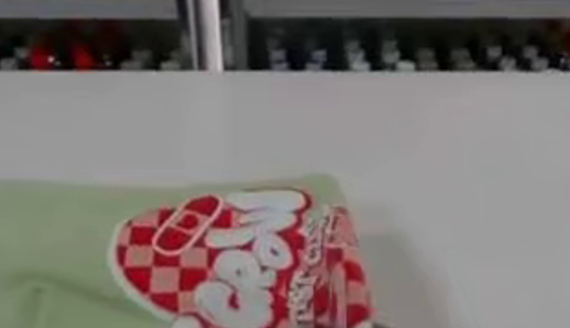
Comparing the point at (228, 178) with the red-and-white checked graphic at (228, 297), the nearer to the camera is the red-and-white checked graphic at (228, 297).
Relative to the camera, the point at (92, 171) sits at a depth of 394mm.
Between the point at (545, 41) and the point at (294, 125), the one closer to the camera is the point at (294, 125).
